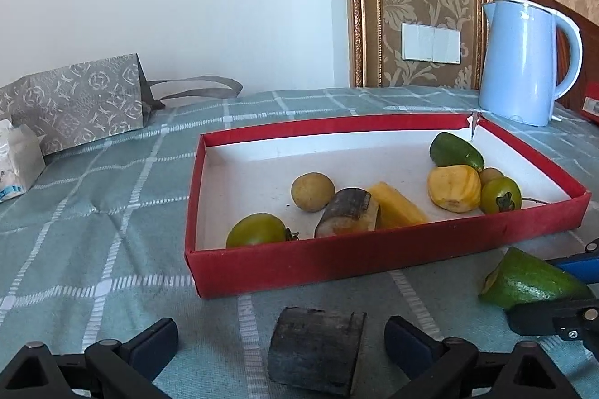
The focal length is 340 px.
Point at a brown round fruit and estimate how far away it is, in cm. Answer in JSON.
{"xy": [311, 191], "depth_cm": 23.0}
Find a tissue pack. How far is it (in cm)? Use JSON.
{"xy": [2, 168], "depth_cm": 29.8}
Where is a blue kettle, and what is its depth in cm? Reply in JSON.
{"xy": [520, 89], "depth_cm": 44.0}
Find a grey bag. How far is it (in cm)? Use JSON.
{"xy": [80, 103], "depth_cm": 40.7}
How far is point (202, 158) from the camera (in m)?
0.28
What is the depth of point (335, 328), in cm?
12.2
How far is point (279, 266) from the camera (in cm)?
17.3
